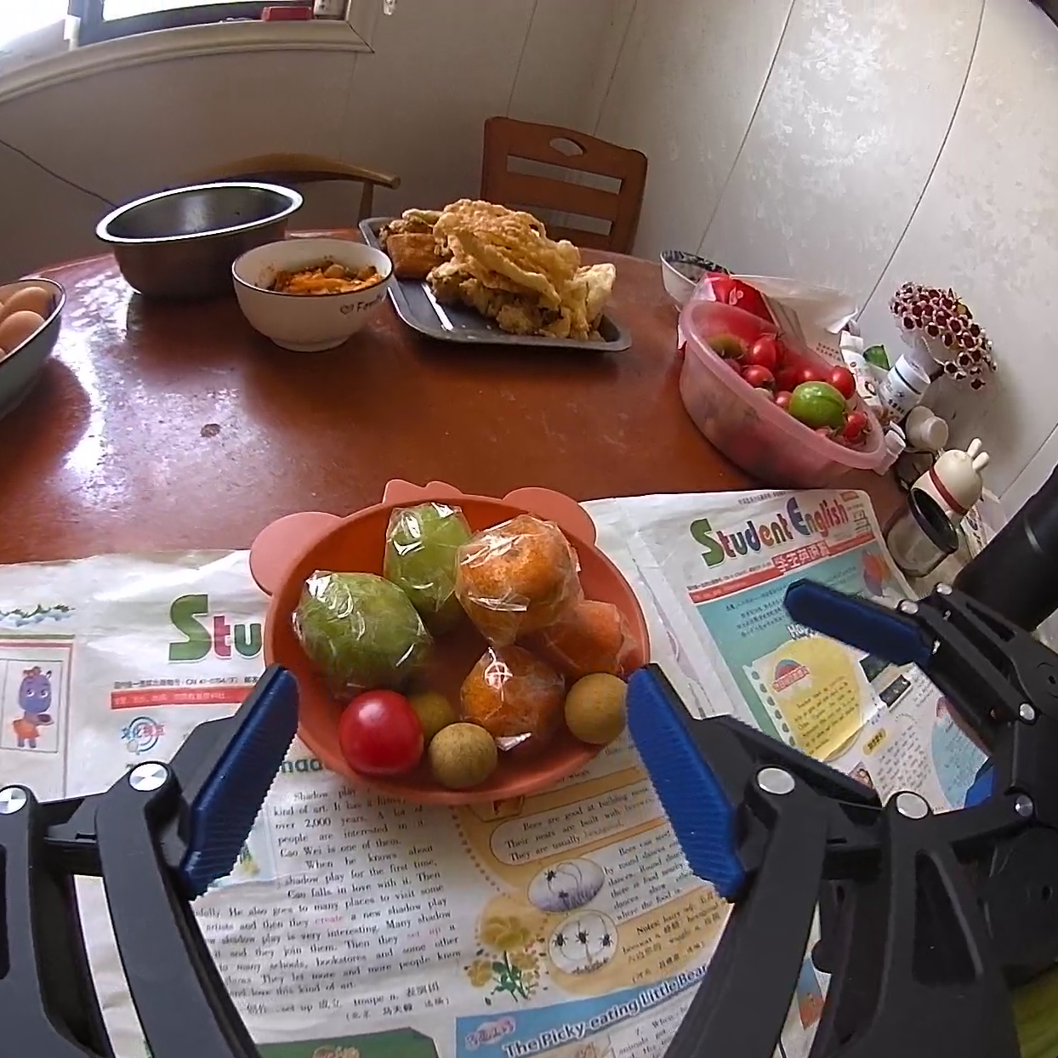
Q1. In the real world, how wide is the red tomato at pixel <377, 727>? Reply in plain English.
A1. 2.7cm or so.

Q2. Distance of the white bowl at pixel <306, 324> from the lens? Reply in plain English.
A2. I'd say 30.3cm.

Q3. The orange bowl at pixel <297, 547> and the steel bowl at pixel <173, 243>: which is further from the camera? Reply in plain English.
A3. The steel bowl is deeper.

